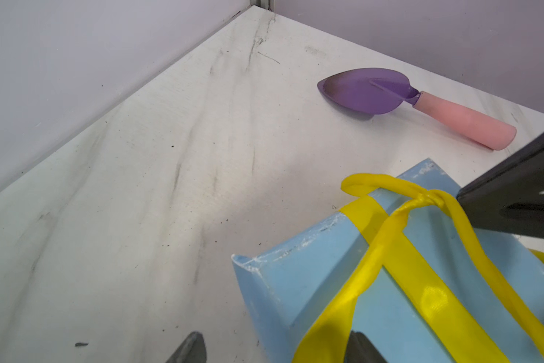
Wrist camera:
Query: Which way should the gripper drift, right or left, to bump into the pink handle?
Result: right
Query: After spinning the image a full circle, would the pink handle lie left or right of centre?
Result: right
